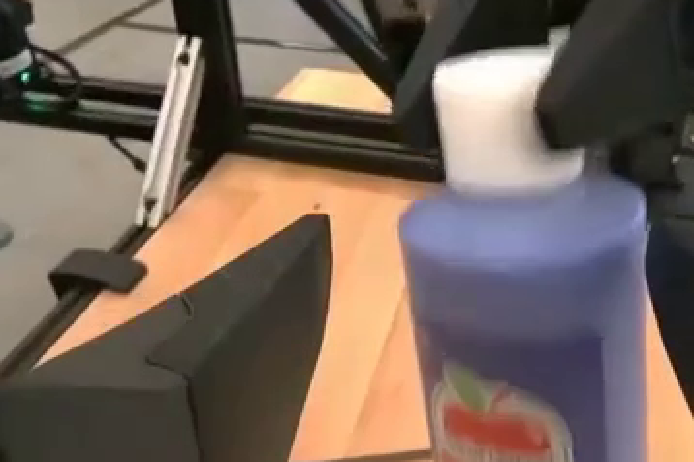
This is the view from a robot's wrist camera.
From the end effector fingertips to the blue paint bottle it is 0.009 m.
